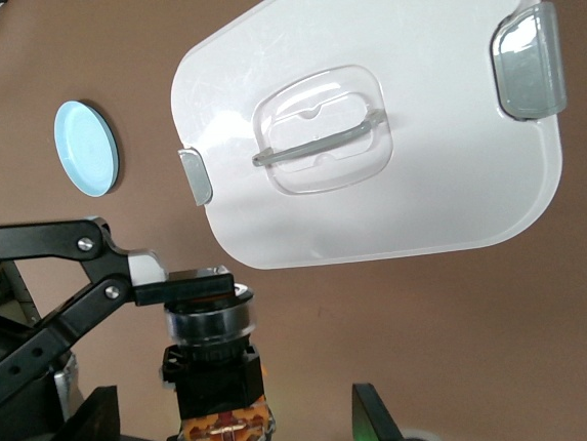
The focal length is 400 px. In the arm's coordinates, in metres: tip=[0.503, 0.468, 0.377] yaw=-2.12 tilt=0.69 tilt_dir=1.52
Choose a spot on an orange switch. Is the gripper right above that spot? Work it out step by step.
Orange switch: at (223, 436)
Spot straight below the gripper: (235, 392)
Offset right in the picture ≈ 0.009 m (measured parallel to the ground, though from here the point appears left of the landing spot)
Offset up in the picture ≈ -0.001 m
Picture right, in the arm's axes = (cos(yaw), sin(yaw)) = (cos(-2.12), sin(-2.12)) = (-0.522, -0.853)
Picture up, in the arm's axes = (-sin(yaw), cos(yaw)) = (0.853, -0.522)
Move = offset right × picture right + offset up × picture up = 0.009 × (-0.522, -0.853) + (-0.001) × (0.853, -0.522) = (-0.006, -0.007) m
New position = tip + move = (0.503, 0.468) + (-0.006, -0.007) = (0.497, 0.461) m
Distance to move = √((-0.006)² + (-0.007)²) = 0.009 m
Lined up (within 0.02 m)? 0.009 < 0.02, so yes
